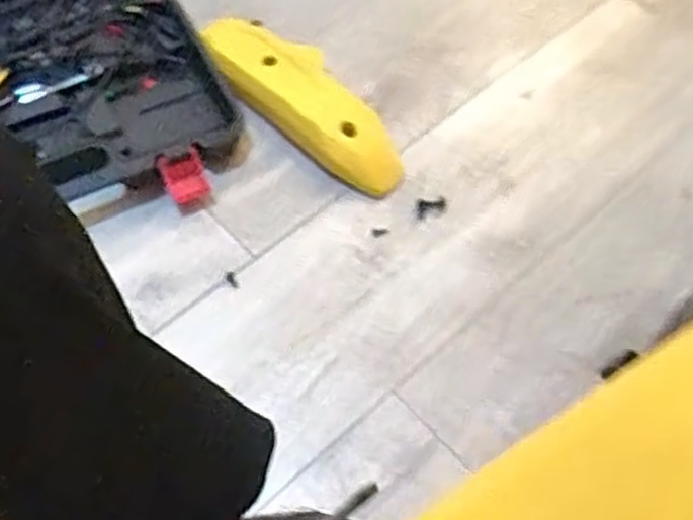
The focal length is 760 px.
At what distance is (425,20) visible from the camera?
1.03 m

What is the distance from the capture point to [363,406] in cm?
73.1

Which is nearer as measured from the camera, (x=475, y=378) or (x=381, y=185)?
(x=475, y=378)

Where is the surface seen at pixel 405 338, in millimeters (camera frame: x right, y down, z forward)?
(58, 78, 762)

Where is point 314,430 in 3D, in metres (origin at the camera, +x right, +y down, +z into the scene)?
(-0.030, 0.160, 0.715)

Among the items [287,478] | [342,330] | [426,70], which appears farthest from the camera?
[426,70]

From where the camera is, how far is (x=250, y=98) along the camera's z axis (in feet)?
2.81

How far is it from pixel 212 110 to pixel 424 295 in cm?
32.0

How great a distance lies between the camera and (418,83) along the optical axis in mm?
909

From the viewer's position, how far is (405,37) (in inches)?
40.45

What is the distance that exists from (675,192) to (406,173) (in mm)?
304

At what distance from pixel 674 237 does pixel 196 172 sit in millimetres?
514

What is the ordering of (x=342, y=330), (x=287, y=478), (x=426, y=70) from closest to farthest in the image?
(x=287, y=478) → (x=342, y=330) → (x=426, y=70)

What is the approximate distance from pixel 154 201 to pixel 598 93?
0.53 metres

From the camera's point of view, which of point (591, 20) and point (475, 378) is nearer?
point (475, 378)

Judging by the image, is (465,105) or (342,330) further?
(465,105)

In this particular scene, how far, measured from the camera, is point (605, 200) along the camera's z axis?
85.3 centimetres

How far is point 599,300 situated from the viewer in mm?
781

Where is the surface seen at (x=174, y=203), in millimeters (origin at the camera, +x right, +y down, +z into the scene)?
(-183, -60, 810)

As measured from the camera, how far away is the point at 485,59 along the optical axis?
0.95 metres

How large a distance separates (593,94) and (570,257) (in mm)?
217

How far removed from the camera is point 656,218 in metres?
0.85

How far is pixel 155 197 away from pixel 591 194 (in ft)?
1.57
